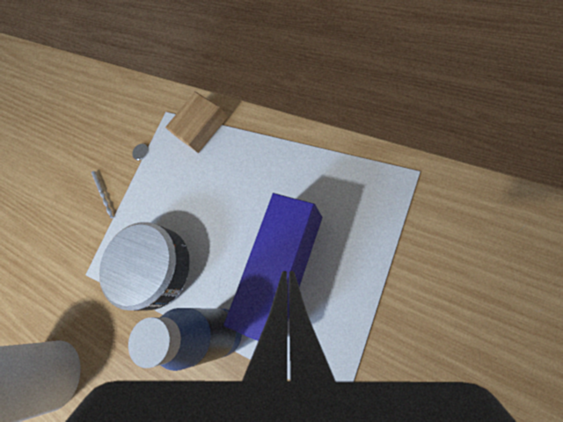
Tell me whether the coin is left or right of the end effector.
Left

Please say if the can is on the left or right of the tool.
Left

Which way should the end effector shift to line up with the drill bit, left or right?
Left

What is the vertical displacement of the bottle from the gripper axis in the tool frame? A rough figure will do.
Down by 6 cm

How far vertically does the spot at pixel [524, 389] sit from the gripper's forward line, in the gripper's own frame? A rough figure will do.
Down by 10 cm

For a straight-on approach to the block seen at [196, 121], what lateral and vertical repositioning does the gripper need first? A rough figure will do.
Left by 10 cm and up by 10 cm

